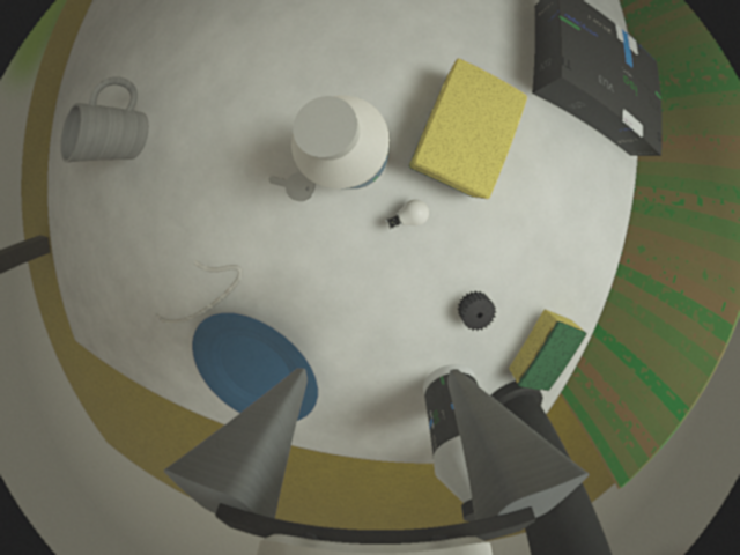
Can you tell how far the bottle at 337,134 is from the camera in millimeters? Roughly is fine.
103 millimeters.
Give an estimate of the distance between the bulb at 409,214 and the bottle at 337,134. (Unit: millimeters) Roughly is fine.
116 millimeters.
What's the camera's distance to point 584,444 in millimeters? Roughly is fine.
1344 millimeters.
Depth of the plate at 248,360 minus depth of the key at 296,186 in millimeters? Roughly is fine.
68 millimeters.
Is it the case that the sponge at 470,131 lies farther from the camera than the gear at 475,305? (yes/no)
No.
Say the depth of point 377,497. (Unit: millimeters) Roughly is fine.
1573 millimeters.
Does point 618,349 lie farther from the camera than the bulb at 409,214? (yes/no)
Yes.
